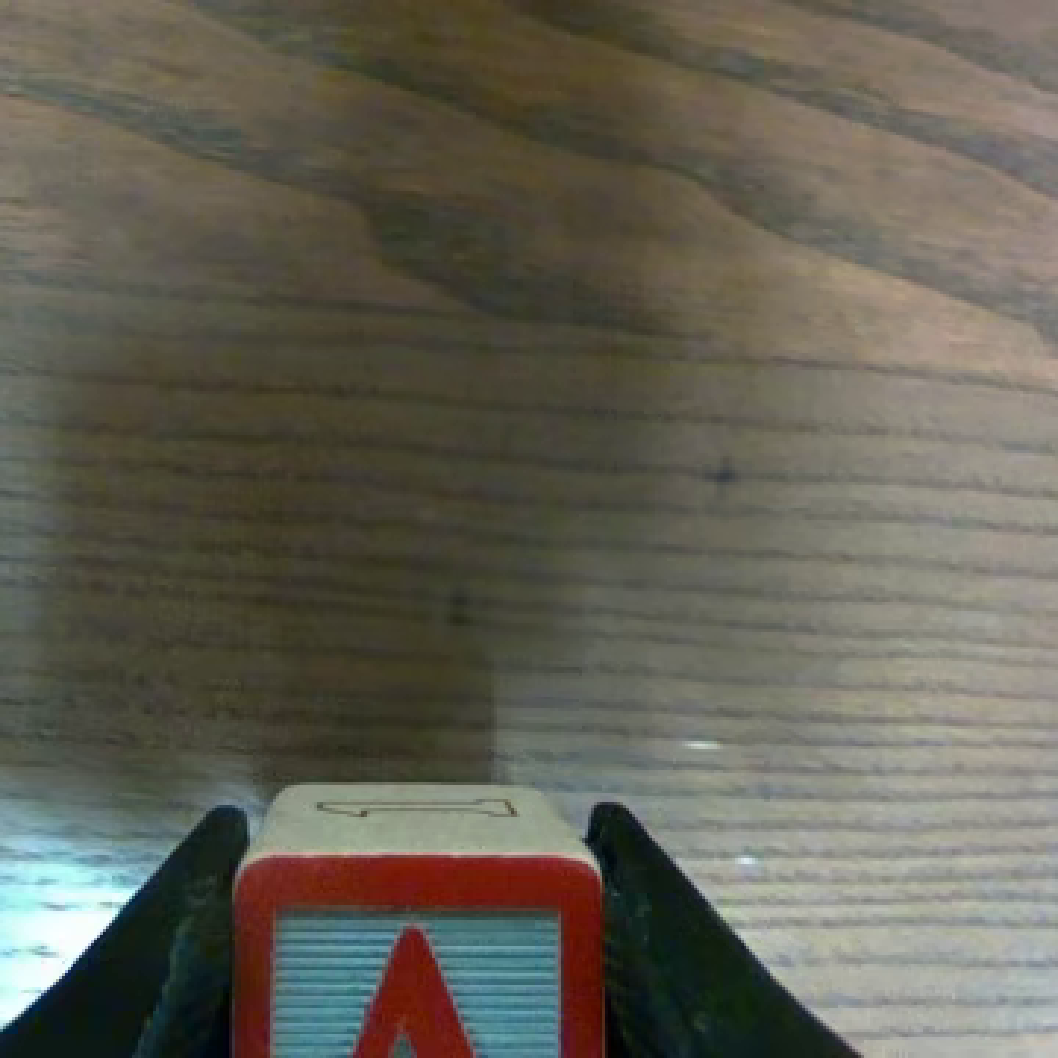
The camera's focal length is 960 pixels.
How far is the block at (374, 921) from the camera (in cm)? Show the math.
Actual span ~ 2.8 cm
Edges: (236, 921), (601, 921)
Span in the image = 601 - 236 = 365 px
Distance = focal length * actual span / span in the image = 960 * 2.8 / 365 = 7.4 cm
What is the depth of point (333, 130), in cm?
11.1
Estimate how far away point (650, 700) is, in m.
0.124
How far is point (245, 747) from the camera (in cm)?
11.6
